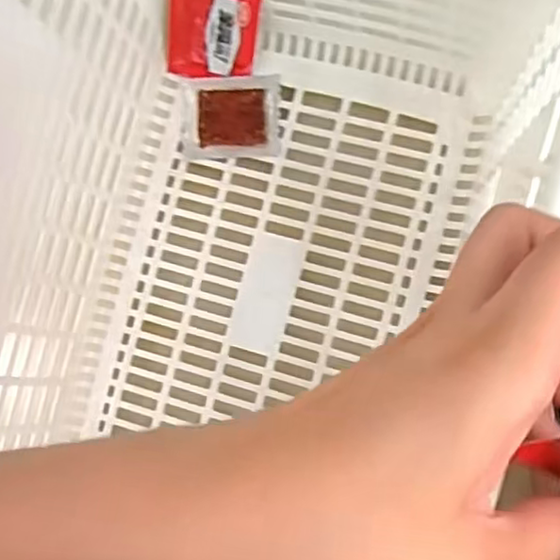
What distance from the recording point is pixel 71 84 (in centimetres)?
42.1

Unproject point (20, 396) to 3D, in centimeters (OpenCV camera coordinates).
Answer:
(-16.8, 7.6, 43.3)

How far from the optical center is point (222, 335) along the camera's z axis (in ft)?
1.57

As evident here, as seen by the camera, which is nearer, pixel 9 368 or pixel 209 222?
pixel 9 368

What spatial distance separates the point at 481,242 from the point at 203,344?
318mm

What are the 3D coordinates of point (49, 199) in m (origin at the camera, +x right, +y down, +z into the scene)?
(-0.143, -0.049, 0.428)

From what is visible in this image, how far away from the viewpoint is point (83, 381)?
1.577ft

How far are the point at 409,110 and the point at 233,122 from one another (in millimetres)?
124

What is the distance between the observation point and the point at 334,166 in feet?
1.58

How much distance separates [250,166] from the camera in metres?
0.49

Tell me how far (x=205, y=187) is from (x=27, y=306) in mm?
152

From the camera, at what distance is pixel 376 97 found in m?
0.48

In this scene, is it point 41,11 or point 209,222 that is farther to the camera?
point 209,222

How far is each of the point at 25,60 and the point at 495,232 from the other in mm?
297

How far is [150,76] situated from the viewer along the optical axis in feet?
1.62

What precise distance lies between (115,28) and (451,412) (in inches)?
15.17

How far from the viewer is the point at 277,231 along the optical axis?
483 millimetres

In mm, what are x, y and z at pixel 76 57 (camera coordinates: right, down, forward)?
(-120, -131, 419)

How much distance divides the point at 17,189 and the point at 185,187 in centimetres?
13.1

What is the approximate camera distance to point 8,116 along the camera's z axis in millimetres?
383

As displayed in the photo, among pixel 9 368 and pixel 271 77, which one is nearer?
pixel 9 368
